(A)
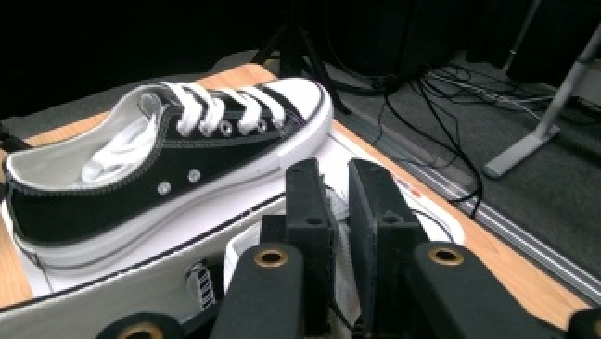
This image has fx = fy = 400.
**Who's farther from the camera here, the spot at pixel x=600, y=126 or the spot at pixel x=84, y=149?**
the spot at pixel x=600, y=126

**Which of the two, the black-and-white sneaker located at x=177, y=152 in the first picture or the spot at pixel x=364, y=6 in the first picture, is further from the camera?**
the spot at pixel x=364, y=6 in the first picture

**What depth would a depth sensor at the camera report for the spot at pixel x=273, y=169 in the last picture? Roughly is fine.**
30 cm

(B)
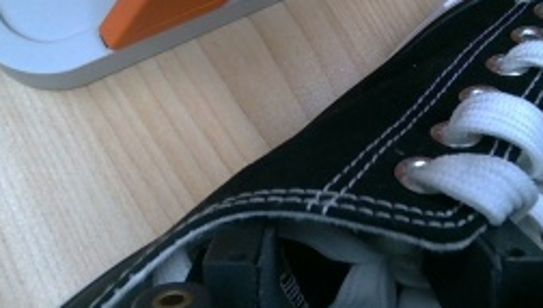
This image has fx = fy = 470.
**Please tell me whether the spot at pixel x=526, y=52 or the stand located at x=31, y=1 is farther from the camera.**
the stand located at x=31, y=1

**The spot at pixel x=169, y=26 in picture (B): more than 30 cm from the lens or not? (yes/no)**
no

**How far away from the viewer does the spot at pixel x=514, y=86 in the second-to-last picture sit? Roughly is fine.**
206 cm

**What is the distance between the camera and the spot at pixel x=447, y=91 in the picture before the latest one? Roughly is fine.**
200 cm

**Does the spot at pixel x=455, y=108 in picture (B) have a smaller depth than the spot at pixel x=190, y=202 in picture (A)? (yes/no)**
yes

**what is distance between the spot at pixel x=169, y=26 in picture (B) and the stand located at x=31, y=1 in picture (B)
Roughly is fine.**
4 cm

